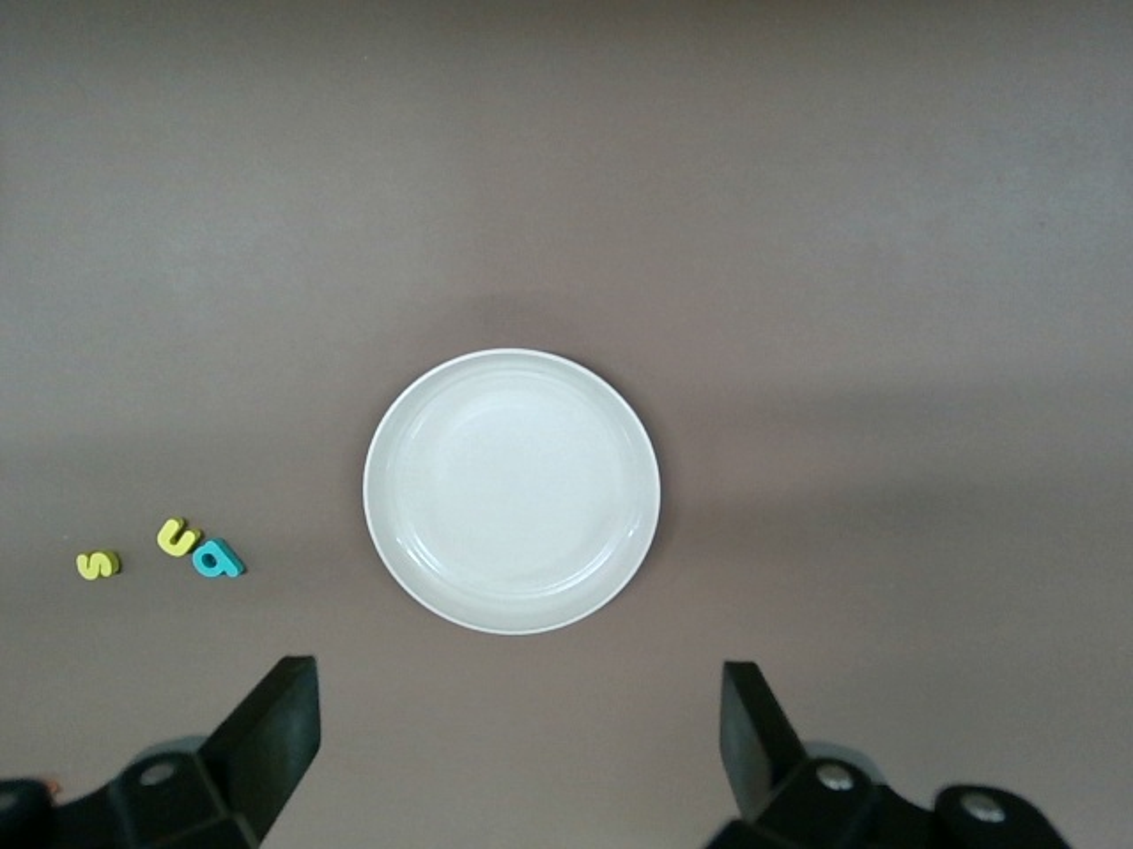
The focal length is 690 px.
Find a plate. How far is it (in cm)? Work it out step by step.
Pixel: (514, 481)
Edges: (363, 491), (659, 491)
Apparent size = 659 − 363 = 296 px
Physical size ≈ 19.9 cm
Depth = focal length × physical size / apparent size = 690 × 19.9 / 296 = 46.4 cm
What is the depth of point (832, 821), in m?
0.095
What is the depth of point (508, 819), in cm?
53.1
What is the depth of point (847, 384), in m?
0.468
